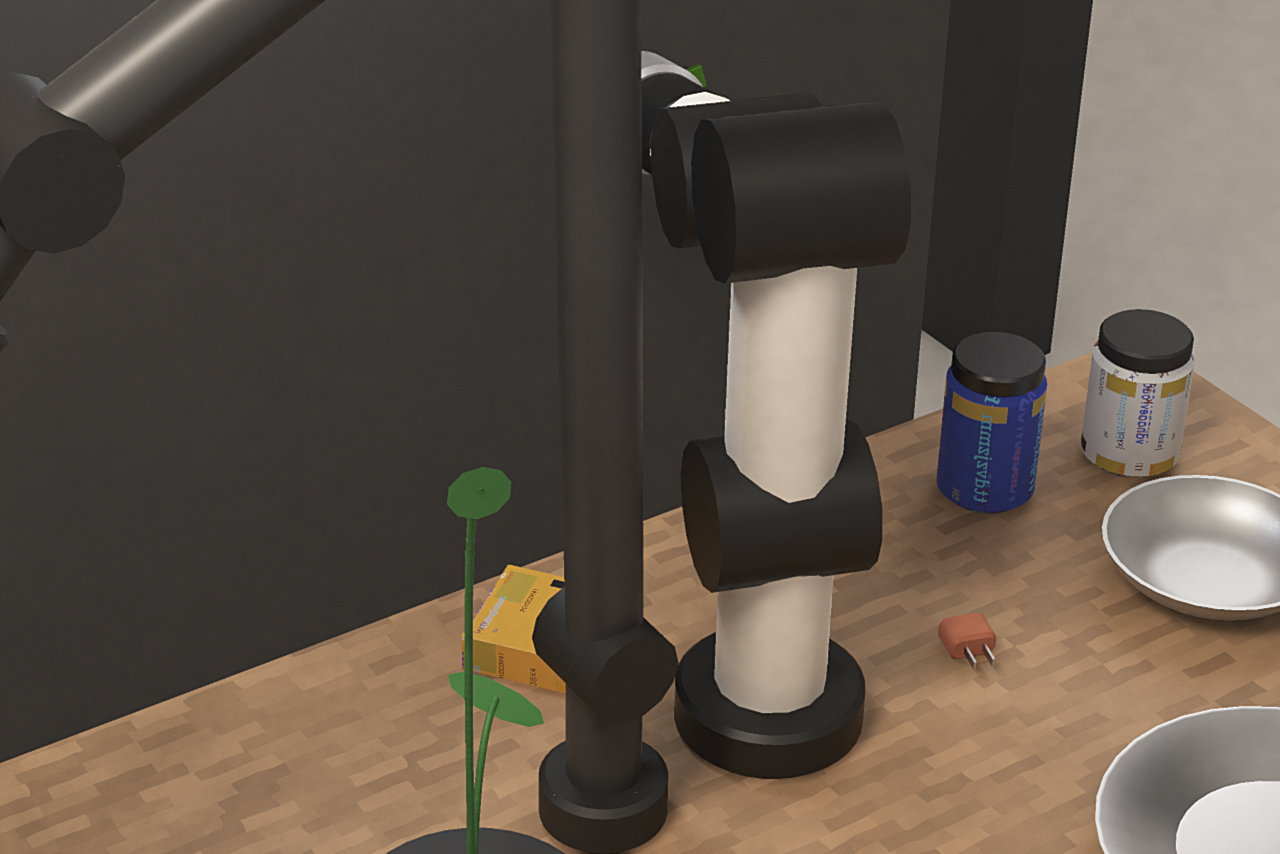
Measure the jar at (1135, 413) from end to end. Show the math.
Actual size ≈ 12.0 cm
Edge pixels: (1126, 477), (1150, 310)
Size in the image = √((1150 − 1126)² + (477 − 310)²) = 169 px
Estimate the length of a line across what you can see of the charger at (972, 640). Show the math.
Actual size ≈ 3.4 cm
Edge pixels: (944, 646), (995, 637)
Size in the image = √((995 − 944)² + (646 − 637)²) = 52 px
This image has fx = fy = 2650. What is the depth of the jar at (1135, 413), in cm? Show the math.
Depth = focal length × actual size ÷ size in the image = 2650 × 12.0 ÷ 169 = 188.2 cm
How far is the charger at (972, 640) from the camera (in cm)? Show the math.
Depth = focal length × actual size ÷ size in the image = 2650 × 3.4 ÷ 52 = 173.3 cm
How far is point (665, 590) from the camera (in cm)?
177.6
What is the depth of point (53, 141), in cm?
113.4
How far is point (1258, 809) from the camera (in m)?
1.599
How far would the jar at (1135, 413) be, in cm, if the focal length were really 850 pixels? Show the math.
Depth = focal length × actual size ÷ size in the image = 850 × 12.0 ÷ 169 = 60.4 cm
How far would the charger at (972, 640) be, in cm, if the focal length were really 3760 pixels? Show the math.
Depth = focal length × actual size ÷ size in the image = 3760 × 3.4 ÷ 52 = 245.8 cm
